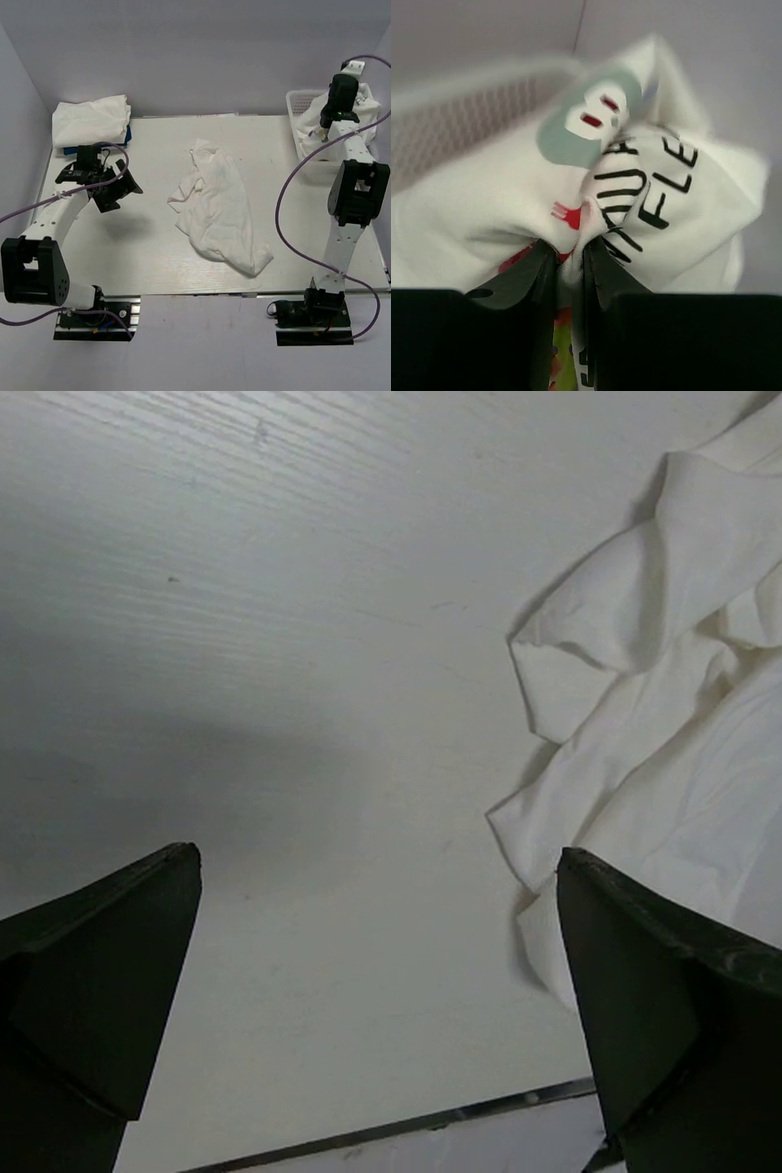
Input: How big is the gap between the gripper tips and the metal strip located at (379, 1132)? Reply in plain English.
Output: Straight-line range from the fingertips to the metal strip located at (379, 1132): 12.5 inches.
